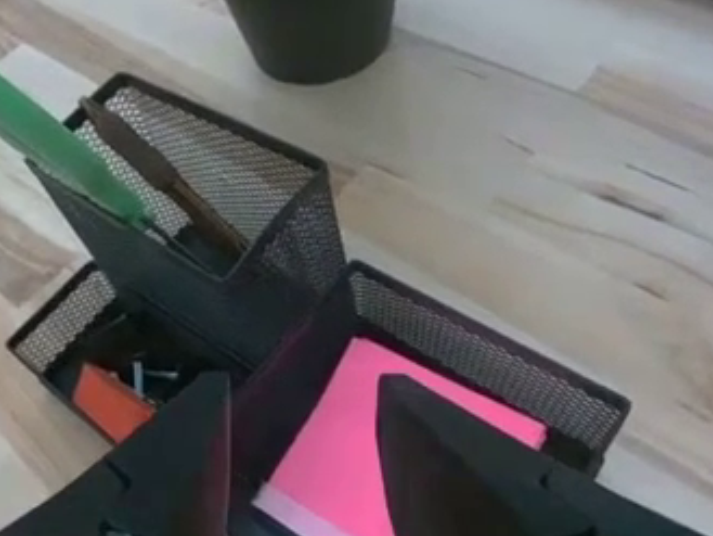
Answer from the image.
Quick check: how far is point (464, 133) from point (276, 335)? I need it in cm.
16.8 cm.
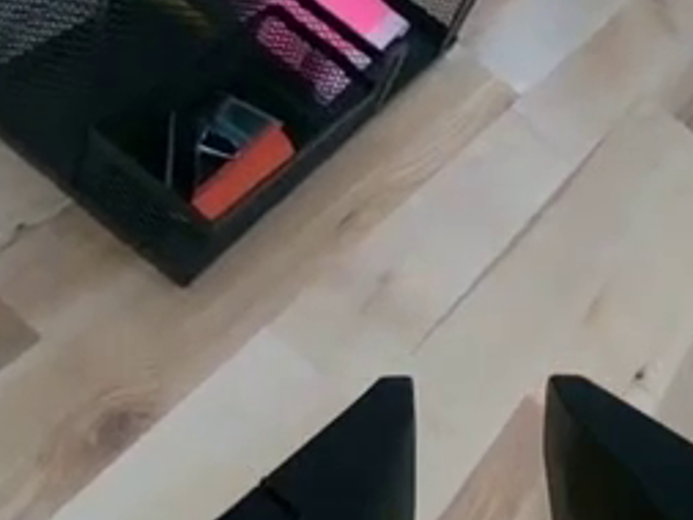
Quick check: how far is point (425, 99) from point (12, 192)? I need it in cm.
19.1 cm.
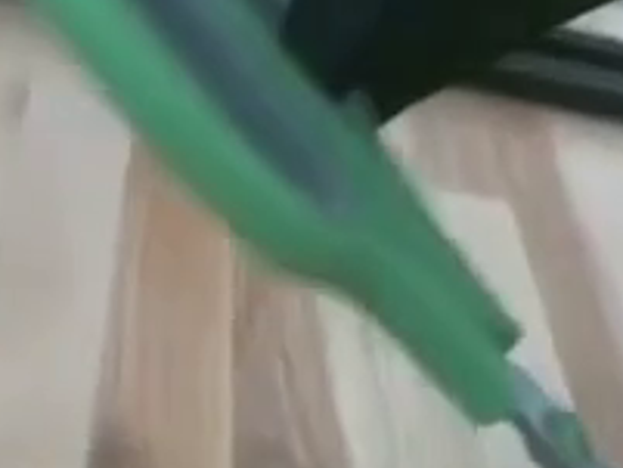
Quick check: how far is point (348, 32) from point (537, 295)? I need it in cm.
28.8 cm.
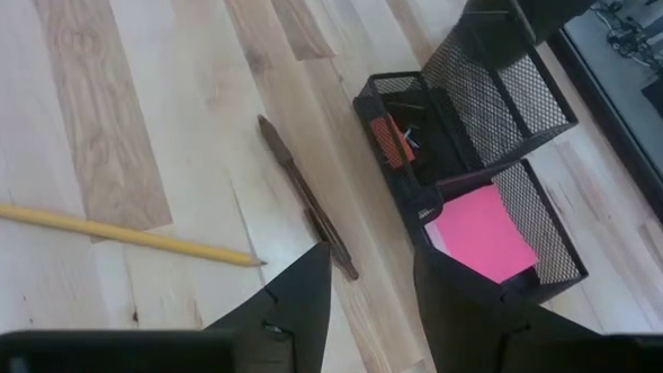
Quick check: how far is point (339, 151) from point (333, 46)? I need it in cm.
11.2 cm.
